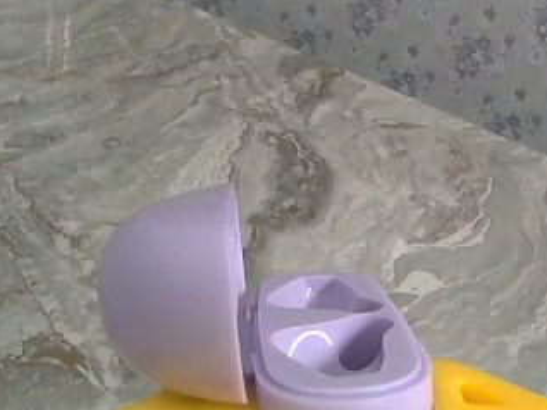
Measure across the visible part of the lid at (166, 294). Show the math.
Physical span ≈ 1.6 cm
Edge pixels: (98, 295), (243, 293)
Span in pixels = √((243 - 98)² + (295 - 293)²) = 145 px
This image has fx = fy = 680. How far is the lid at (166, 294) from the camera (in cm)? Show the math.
Distance from the camera = focal length × physical span / span in pixels = 680 × 1.6 / 145 = 7.5 cm
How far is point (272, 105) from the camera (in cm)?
57.2
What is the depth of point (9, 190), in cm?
41.8
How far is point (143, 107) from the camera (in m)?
0.526
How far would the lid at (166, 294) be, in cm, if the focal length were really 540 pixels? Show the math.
Distance from the camera = focal length × physical span / span in pixels = 540 × 1.6 / 145 = 6.0 cm
